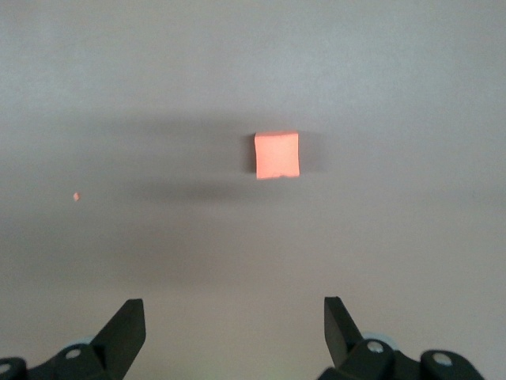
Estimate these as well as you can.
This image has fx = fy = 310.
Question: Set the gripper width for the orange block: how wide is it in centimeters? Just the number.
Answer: 6.1

